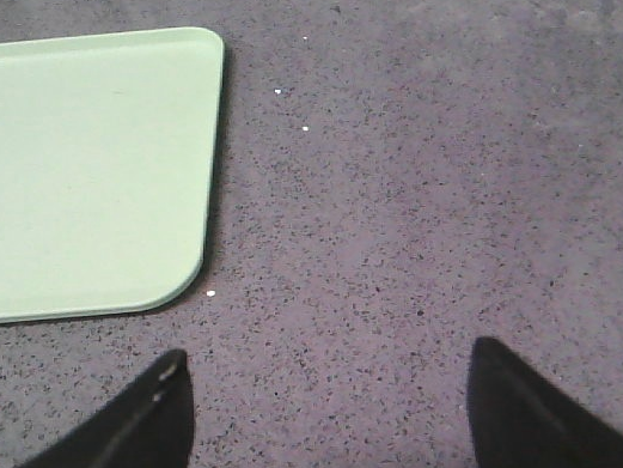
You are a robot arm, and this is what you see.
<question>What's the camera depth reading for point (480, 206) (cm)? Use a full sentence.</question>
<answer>From where the picture was taken, point (480, 206) is about 35.6 centimetres away.</answer>
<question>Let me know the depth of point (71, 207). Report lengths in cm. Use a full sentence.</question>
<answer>Point (71, 207) lies at roughly 38.4 centimetres from the camera.</answer>
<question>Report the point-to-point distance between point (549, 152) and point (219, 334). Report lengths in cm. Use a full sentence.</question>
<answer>The segment joining point (549, 152) and point (219, 334) has a length of 23.7 centimetres.</answer>
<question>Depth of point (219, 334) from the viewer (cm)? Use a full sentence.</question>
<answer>The camera sees point (219, 334) at a depth of 32.0 centimetres.</answer>
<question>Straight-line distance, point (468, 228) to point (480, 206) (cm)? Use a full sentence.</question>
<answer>The direct distance between point (468, 228) and point (480, 206) works out to 1.8 centimetres.</answer>
